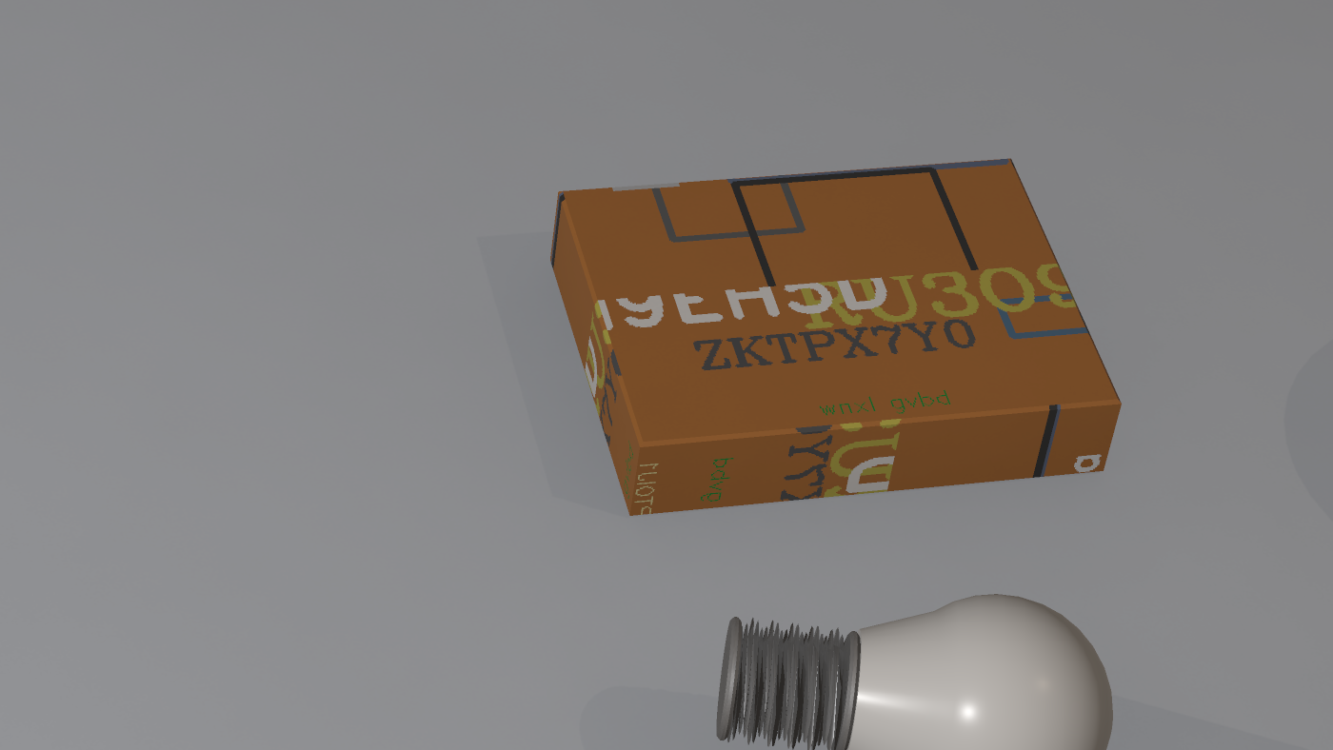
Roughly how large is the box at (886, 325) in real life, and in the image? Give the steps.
True size ≈ 11.3 cm
Endpoints: (580, 355), (1078, 307)
Size in pixels = sqrt((1078 - 580)^2 + (355 - 307)^2) = 500 px
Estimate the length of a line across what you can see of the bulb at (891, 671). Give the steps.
True size ≈ 7.6 cm
Endpoints: (722, 671), (1105, 671)
Size in pixels = 1105 - 722 = 383 px
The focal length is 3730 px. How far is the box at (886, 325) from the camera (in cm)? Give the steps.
Distance = focal length * true size / size in pixels = 3730 * 11.3 / 500 = 84.3 cm
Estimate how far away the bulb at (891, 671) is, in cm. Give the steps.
Distance = focal length * true size / size in pixels = 3730 * 7.6 / 383 = 74.0 cm
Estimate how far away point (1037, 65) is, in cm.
94.3
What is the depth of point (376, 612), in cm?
78.4
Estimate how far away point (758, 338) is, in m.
0.825
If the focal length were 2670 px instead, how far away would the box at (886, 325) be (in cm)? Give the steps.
Distance = focal length * true size / size in pixels = 2670 * 11.3 / 500 = 60.3 cm
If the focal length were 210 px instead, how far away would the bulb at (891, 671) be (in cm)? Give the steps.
Distance = focal length * true size / size in pixels = 210 * 7.6 / 383 = 4.2 cm
